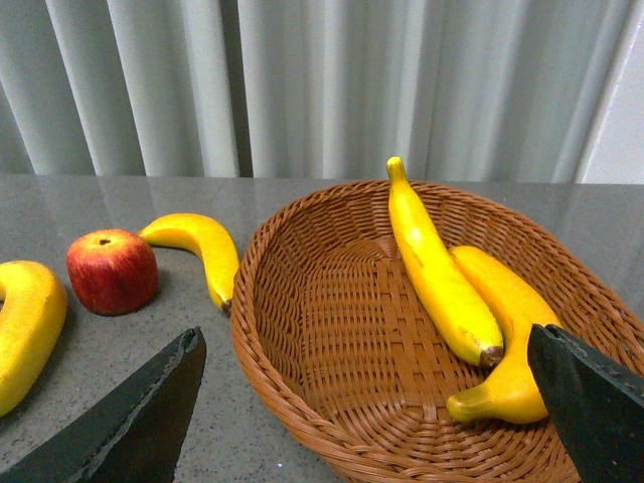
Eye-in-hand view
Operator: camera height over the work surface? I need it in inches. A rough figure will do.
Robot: About 9 in.
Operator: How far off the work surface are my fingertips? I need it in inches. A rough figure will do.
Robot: About 6 in.
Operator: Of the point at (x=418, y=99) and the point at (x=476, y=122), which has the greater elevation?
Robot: The point at (x=418, y=99).
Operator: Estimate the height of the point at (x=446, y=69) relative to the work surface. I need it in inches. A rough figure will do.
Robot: About 6 in.
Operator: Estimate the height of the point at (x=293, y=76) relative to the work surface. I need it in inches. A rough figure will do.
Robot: About 6 in.
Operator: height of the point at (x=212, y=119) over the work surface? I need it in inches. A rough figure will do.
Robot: About 4 in.
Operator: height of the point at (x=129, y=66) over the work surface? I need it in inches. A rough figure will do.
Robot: About 7 in.
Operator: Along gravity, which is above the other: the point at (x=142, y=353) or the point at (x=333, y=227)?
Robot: The point at (x=333, y=227).
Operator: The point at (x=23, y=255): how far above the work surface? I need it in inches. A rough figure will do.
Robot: About 0 in.
